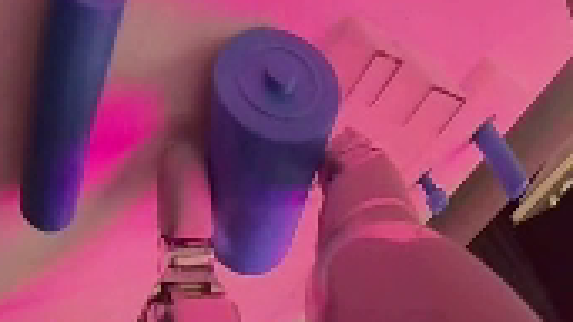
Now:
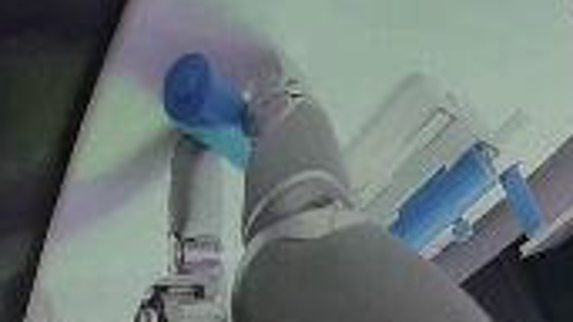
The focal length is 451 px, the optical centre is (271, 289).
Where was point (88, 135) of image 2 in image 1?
out of view
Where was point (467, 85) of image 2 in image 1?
[417, 30]
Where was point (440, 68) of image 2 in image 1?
[379, 11]
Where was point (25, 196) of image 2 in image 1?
out of view
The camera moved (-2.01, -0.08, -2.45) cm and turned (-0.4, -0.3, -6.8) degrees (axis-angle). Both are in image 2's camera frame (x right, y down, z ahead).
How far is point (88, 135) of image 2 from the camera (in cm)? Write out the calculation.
In image 1: out of view, so can't triangulate
Depth ~ 10.2 cm
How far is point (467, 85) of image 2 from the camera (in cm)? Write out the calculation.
In image 1: (417, 30)
Lens distortion: too large to triangulate
Depth ~ 17.3 cm
